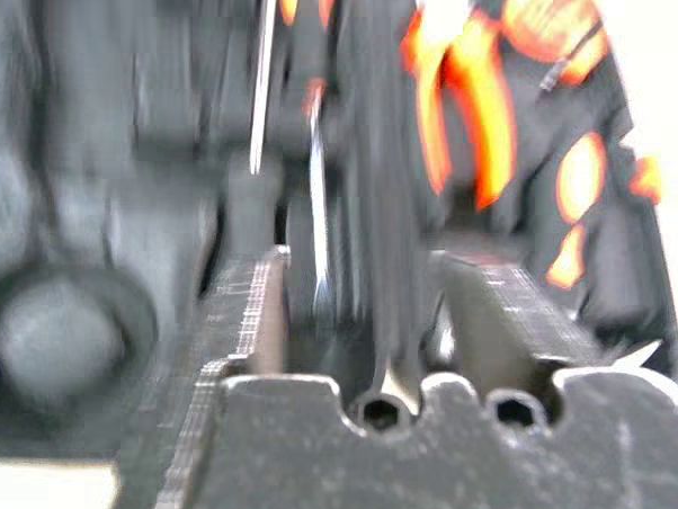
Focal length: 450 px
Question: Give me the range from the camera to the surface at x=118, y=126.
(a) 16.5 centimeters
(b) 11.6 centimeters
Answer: a

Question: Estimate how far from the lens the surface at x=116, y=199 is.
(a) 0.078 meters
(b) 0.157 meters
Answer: b

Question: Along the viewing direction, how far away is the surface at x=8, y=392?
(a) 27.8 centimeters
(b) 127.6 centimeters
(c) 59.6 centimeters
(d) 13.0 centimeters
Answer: d

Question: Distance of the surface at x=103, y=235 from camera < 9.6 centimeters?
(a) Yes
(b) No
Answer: b

